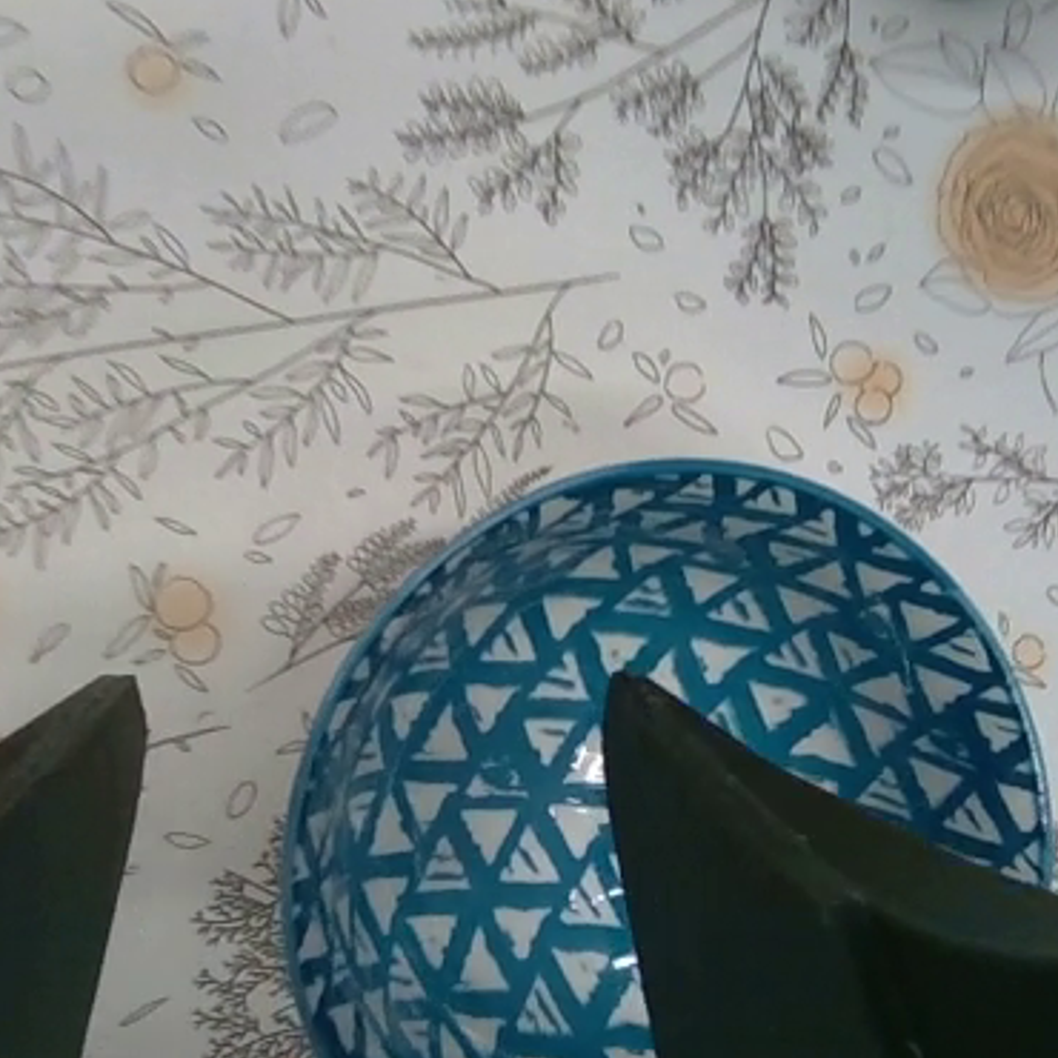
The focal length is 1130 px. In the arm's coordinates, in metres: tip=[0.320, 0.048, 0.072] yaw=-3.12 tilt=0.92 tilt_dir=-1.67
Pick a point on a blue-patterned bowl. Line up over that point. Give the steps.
Blue-patterned bowl: at (458, 945)
Spot straight below the gripper: (322, 673)
Gap right in the image: about 0.023 m
Gap up in the image: about -0.048 m
Image right, in the arm's axes = (cos(yaw), sin(yaw)) = (cos(-3.12), sin(-3.12)) = (-1.000, -0.022)
Image up, in the arm's axes = (-sin(yaw), cos(yaw)) = (0.022, -1.000)
Move = gap right * image right + gap up * image up = 0.023 * (-1.000, -0.022) + (-0.048) * (0.022, -1.000) = (-0.024, 0.047) m
Target = tip + move = (0.320, 0.048) + (-0.024, 0.047) = (0.296, 0.095) m
Distance to move = sqrt((-0.024)^2 + 0.047^2) = 0.053 m
Already lined up (within 0.02 m)? 0.053 >= 0.02, so no
